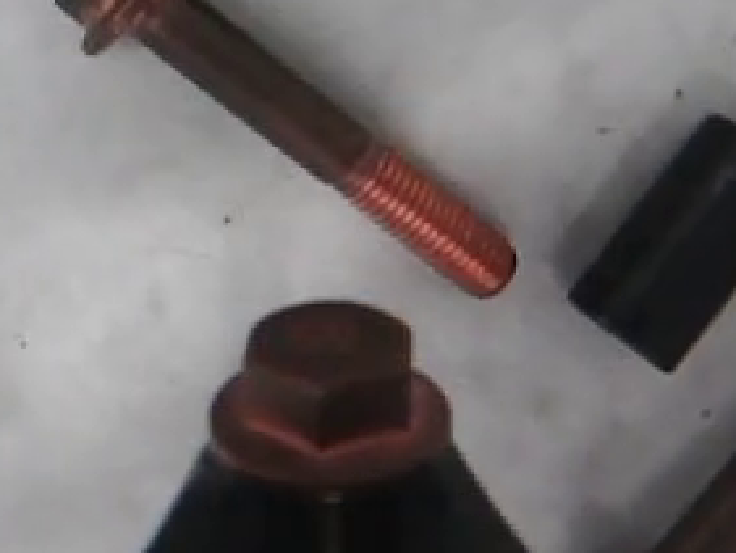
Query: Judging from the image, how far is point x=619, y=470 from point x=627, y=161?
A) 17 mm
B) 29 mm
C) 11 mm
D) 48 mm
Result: D
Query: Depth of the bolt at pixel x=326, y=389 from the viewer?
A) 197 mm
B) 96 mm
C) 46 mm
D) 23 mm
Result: B
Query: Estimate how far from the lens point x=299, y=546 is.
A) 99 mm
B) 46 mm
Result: A
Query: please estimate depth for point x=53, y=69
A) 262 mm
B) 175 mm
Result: B
